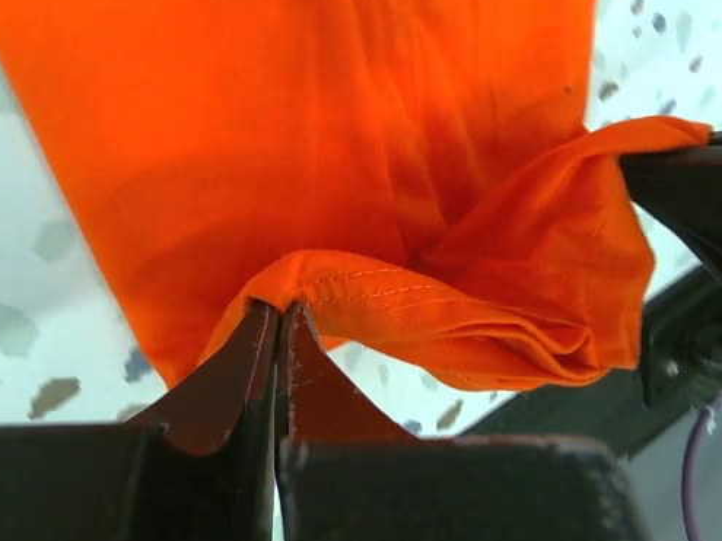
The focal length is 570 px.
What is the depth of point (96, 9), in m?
0.159
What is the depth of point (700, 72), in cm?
29.9
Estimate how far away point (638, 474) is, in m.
0.404
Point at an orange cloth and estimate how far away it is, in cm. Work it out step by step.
Pixel: (298, 78)
Edge pixels: (32, 126), (702, 126)
Span in pixels = 702 - 32 = 670 px
True span ≈ 20.7 cm
Distance = focal length * true span / span in pixels = 570 * 20.7 / 670 = 17.6 cm
